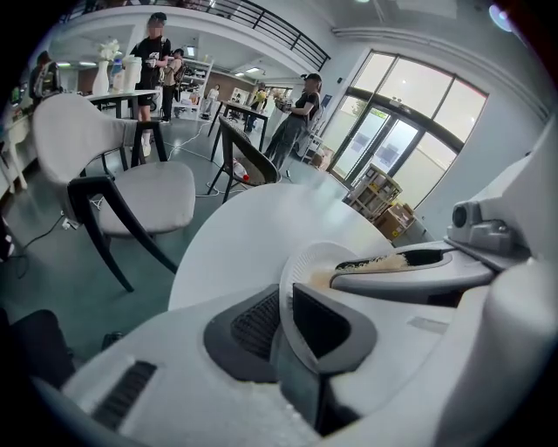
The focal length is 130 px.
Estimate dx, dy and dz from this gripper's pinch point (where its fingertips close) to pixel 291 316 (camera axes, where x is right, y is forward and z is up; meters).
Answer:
(0.000, -0.009, -0.030)

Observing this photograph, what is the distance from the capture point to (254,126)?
3473 mm

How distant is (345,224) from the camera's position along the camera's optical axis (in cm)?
26.9

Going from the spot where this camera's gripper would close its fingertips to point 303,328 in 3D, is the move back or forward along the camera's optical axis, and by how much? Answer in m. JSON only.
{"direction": "back", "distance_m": 0.022}

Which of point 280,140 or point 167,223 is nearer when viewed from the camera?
point 167,223

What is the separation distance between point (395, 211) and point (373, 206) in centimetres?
81.8

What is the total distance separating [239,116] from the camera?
3.32 metres

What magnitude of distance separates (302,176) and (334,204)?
2308 mm

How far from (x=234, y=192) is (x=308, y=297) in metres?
1.29

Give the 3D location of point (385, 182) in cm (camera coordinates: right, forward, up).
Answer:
(157.3, 165.7, 60.2)

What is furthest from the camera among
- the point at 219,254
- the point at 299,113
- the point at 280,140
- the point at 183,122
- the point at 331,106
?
the point at 331,106

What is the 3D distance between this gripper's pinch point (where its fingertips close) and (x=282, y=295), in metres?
0.02

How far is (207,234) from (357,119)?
14.701 feet

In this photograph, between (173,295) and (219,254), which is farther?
(219,254)

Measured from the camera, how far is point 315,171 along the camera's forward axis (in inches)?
123.19

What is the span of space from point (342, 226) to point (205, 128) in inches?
129.71

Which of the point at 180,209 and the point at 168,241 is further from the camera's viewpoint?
the point at 168,241

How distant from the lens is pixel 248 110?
126.1cm

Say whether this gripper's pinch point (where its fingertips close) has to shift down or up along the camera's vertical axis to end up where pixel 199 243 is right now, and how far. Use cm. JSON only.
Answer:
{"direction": "up", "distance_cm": 3.4}

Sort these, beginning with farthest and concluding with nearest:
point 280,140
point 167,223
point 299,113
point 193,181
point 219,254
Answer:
point 280,140, point 299,113, point 193,181, point 167,223, point 219,254

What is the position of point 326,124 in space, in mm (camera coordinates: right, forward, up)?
(1406, 3515, 3091)

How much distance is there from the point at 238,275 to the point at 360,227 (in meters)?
0.30

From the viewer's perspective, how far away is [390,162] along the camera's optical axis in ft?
8.46

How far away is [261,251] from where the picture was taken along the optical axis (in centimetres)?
13.5

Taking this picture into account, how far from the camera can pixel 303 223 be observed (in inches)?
7.97

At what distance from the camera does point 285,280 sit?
11.6cm

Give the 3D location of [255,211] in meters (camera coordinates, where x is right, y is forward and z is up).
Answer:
(-0.035, 0.168, 0.013)
